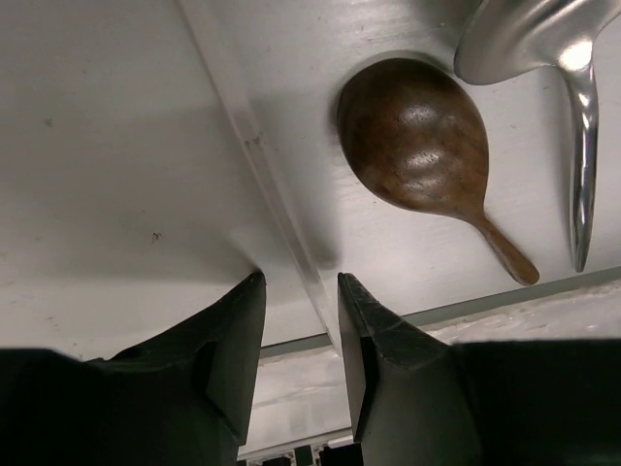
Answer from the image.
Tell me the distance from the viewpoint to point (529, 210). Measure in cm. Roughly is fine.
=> 15
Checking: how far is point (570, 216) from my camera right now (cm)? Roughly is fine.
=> 16
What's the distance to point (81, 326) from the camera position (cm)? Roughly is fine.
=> 15
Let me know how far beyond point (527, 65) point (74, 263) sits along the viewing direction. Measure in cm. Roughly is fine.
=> 3
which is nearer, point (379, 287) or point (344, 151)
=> point (344, 151)
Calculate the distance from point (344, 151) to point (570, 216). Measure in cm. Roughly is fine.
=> 12
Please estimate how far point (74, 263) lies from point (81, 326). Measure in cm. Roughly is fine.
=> 5
